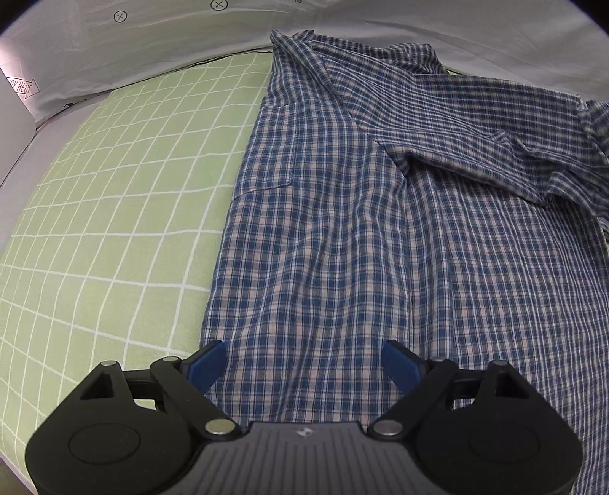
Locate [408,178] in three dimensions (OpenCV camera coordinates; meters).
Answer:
(0.084, -0.077, 0.207)

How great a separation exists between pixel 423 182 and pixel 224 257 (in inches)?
6.26

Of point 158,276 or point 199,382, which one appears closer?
point 199,382

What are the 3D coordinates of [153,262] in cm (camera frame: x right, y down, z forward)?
(-11.5, -0.9, 19.8)

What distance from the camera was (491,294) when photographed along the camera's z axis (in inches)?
6.67

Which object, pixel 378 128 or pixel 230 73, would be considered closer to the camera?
pixel 378 128

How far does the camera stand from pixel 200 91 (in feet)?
1.024

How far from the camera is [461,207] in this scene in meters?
0.198

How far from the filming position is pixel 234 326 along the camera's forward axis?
0.531ft

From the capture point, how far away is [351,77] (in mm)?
221

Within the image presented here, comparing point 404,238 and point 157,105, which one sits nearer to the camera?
point 404,238

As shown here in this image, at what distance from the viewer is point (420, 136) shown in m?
0.204

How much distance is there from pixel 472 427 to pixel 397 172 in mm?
184

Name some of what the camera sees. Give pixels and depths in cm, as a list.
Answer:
- chest pocket (274, 152): 21.3 cm

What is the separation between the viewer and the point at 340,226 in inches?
7.17

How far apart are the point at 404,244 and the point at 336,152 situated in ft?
0.293

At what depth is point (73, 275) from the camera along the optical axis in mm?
200

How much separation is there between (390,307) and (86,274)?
9.73 inches
